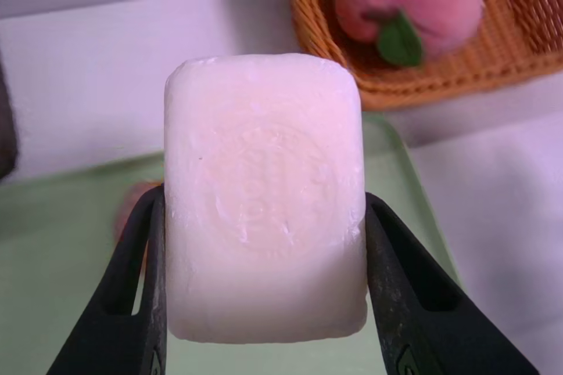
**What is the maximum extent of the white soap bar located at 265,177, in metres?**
0.091 m

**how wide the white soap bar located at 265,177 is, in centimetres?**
6.3 cm

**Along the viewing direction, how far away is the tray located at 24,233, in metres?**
0.290 m

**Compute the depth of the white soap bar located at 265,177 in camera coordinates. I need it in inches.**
4.5 in

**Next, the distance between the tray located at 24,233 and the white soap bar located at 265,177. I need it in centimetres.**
24.8 cm

